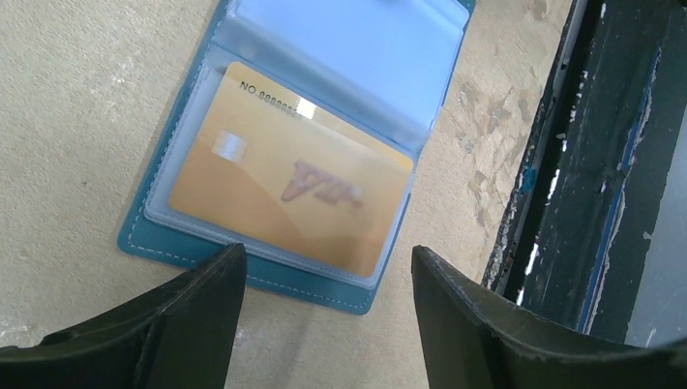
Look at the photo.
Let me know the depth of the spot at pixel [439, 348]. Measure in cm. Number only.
10.4

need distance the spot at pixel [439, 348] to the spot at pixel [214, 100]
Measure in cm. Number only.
10.3

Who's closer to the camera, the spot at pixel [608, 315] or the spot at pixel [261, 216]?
spot at pixel [261, 216]

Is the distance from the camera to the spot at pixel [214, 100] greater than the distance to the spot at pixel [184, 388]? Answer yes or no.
yes

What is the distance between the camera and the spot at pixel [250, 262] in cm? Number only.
15.3

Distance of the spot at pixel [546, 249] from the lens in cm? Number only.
23.8

